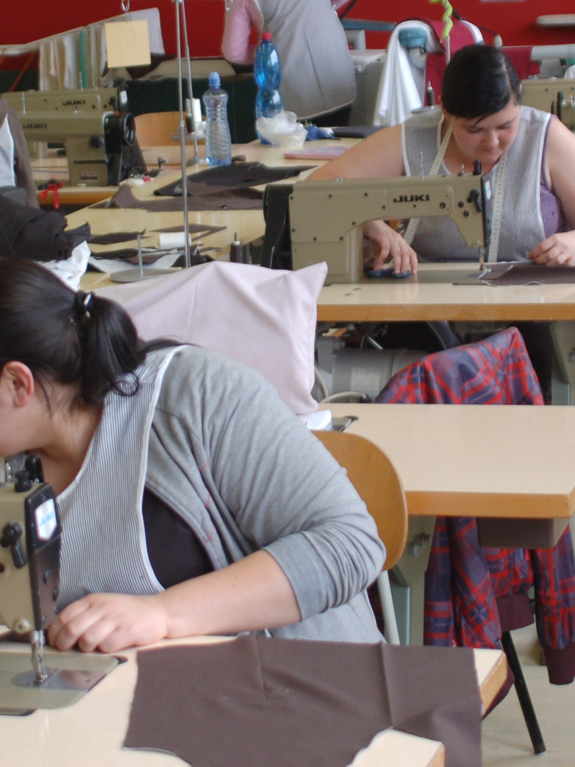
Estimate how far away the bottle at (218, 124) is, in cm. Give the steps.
Opposite edges: (212, 71), (219, 166)
Physical size ≈ 30.3 cm
Size in the image = √((219 − 212)² + (166 − 71)²) = 95 px
Focal length ≈ 2580 px
Depth = focal length × physical size ÷ size in the image = 2580 × 30.3 ÷ 95 = 822.9 cm
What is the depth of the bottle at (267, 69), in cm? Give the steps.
Opposite edges: (266, 32), (269, 117)
Physical size ≈ 26.6 cm
Size in the image = √((269 − 266)² + (117 − 32)²) = 85 px
Depth = focal length × physical size ÷ size in the image = 2580 × 26.6 ÷ 85 = 807.4 cm
